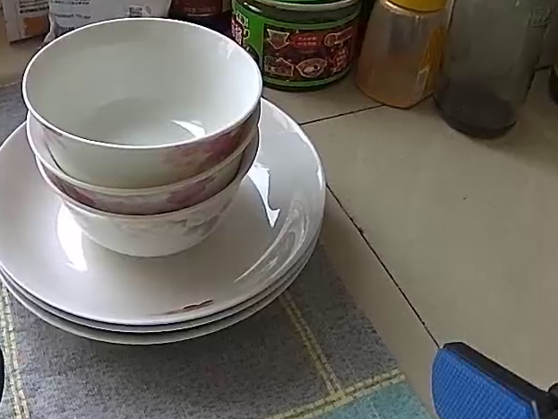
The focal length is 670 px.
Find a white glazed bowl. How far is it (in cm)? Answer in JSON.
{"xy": [131, 102], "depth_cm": 33.8}
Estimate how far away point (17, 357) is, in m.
0.315
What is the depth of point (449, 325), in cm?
33.2
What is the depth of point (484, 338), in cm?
32.5
